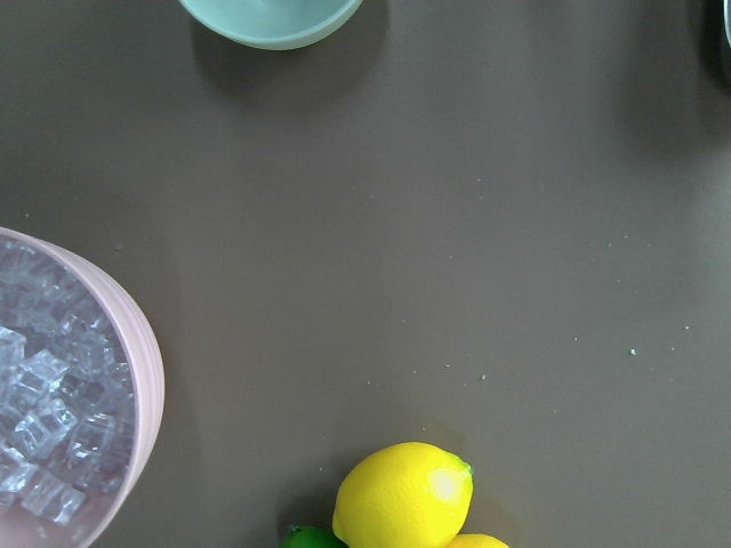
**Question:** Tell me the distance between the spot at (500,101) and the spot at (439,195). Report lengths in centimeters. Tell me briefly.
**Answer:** The distance is about 7.4 centimetres.

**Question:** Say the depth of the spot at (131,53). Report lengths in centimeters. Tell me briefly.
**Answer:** Somewhere near 37.2 centimetres.

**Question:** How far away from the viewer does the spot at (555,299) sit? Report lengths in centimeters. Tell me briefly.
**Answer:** I'd say 35.1 centimetres.

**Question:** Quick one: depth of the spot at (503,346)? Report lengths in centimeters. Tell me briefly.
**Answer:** Around 35.5 centimetres.

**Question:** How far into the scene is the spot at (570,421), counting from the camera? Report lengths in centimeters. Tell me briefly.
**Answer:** Somewhere near 35.3 centimetres.

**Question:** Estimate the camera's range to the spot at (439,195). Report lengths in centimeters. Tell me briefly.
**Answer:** Close to 35.5 centimetres.

